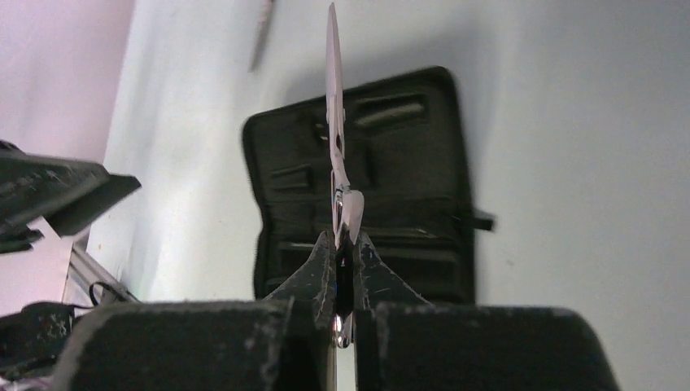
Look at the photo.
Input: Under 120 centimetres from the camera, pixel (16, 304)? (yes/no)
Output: yes
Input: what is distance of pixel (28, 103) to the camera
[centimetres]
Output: 61.7
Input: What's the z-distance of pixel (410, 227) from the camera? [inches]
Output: 10.6
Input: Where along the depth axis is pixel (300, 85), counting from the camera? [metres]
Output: 0.373
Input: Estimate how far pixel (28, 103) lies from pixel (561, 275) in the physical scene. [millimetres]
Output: 838
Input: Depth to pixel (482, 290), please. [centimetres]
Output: 24.4
